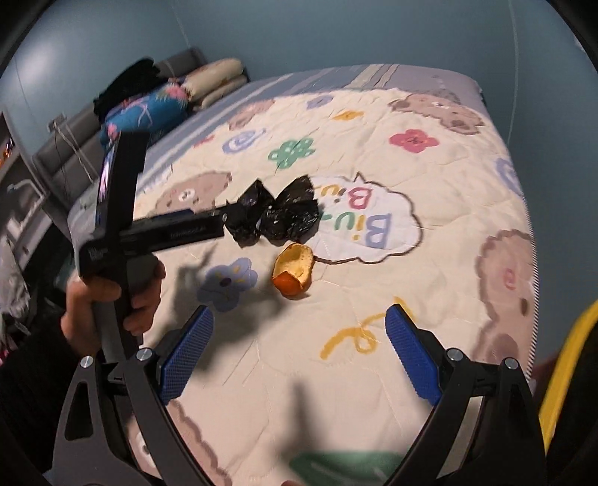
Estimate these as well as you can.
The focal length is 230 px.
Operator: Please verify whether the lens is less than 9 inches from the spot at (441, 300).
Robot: yes
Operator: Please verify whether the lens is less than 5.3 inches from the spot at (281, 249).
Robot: no
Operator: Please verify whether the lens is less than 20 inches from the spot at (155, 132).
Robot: no
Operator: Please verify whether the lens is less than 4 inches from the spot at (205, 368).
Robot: no
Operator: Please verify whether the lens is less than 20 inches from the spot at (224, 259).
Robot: yes
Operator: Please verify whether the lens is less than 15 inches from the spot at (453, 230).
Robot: yes
